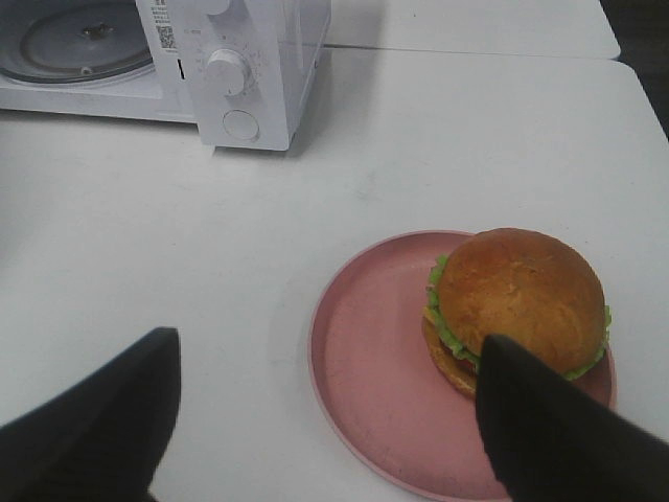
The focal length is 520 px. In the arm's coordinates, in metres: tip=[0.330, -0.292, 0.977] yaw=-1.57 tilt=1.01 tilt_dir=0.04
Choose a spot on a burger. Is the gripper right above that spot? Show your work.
Burger: at (517, 299)
Where the gripper would land: below the image
Error right in the image ≈ 0.102 m
Error up in the image ≈ 0.105 m
Image right, in the arm's axes = (cos(yaw), sin(yaw)) = (cos(-1.57), sin(-1.57)) = (0.001, -1.000)
Image up, in the arm's axes = (-sin(yaw), cos(yaw)) = (1.000, 0.001)
Move = error right × image right + error up × image up = 0.102 × (0.001, -1.000) + 0.105 × (1.000, 0.001) = (0.105, -0.102) m
Goal = tip + move = (0.330, -0.292) + (0.105, -0.102) = (0.435, -0.394) m
Distance to move = √(0.105² + (-0.102)²) = 0.146 m
Lined up (within 0.02 m)? 0.146 ≥ 0.02, so no
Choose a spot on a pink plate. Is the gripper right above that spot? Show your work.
Pink plate: at (377, 377)
Where the gripper would land: below the image
Error right in the image ≈ 0.022 m
Error up in the image ≈ 0.096 m
Image right, in the arm's axes = (cos(yaw), sin(yaw)) = (cos(-1.57), sin(-1.57)) = (0.001, -1.000)
Image up, in the arm's axes = (-sin(yaw), cos(yaw)) = (1.000, 0.001)
Move = error right × image right + error up × image up = 0.022 × (0.001, -1.000) + 0.096 × (1.000, 0.001) = (0.096, -0.022) m
Goal = tip + move = (0.330, -0.292) + (0.096, -0.022) = (0.426, -0.314) m
Distance to move = √(0.096² + (-0.022)²) = 0.098 m
Lined up (within 0.02 m)? 0.098 ≥ 0.02, so no
